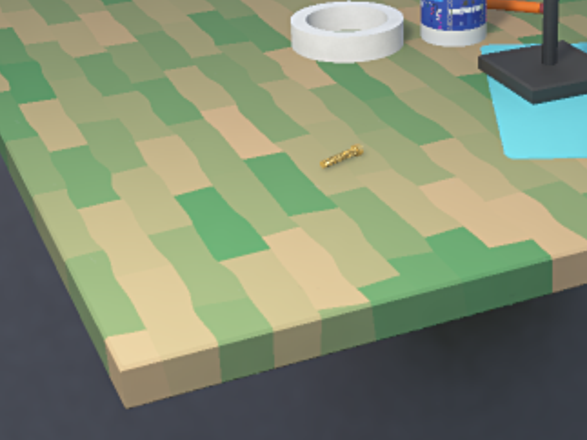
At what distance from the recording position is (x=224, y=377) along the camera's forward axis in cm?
75.1

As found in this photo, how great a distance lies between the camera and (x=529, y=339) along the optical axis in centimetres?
241.3

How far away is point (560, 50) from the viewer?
1100 mm

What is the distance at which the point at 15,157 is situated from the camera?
0.99 metres

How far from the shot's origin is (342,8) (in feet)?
3.97

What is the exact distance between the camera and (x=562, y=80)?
40.71 inches

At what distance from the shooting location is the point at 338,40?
1133 mm

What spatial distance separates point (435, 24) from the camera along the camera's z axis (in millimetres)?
1165
